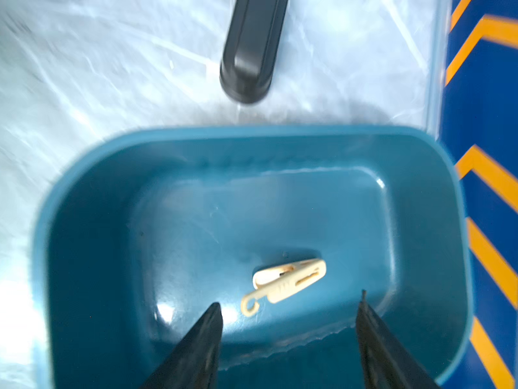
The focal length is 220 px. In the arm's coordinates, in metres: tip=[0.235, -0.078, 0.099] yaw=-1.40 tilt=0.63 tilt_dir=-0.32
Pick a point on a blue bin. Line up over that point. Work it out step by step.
Blue bin: at (181, 208)
Where the gripper would land: (257, 265)
Offset right in the image ≈ -0.058 m
Offset up in the image ≈ 0.042 m
Image right, in the arm's axes = (cos(yaw), sin(yaw)) = (cos(-1.40), sin(-1.40)) = (0.170, -0.985)
Image up, in the arm's axes = (-sin(yaw), cos(yaw)) = (0.985, 0.170)
Move = offset right × image right + offset up × image up = -0.058 × (0.170, -0.985) + 0.042 × (0.985, 0.170) = (0.032, 0.064) m
Goal = tip + move = (0.235, -0.078) + (0.032, 0.064) = (0.267, -0.014) m
Length of the move = √(0.032² + 0.064²) = 0.072 m
Lined up before moving (within 0.02 m)? 0.072 ≥ 0.02, so no
